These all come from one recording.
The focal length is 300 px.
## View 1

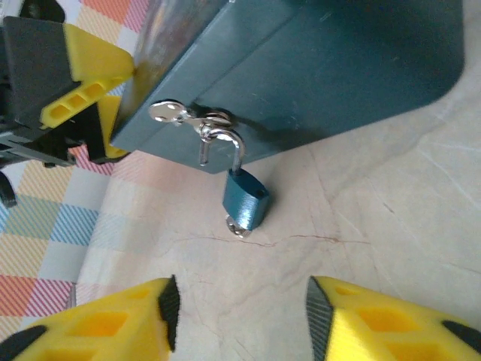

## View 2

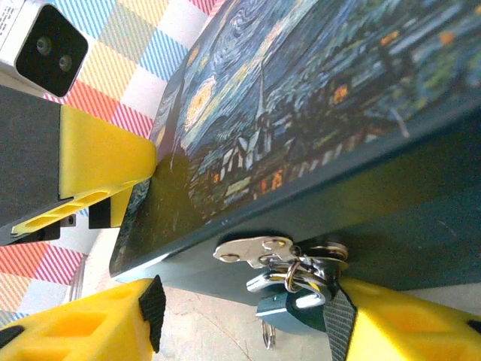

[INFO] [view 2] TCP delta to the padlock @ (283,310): 0.014 meters to the right, 0.011 meters down and 0.003 meters forward
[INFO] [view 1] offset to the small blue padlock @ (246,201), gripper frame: 0.003 meters to the right, 0.000 meters up and 0.057 meters forward
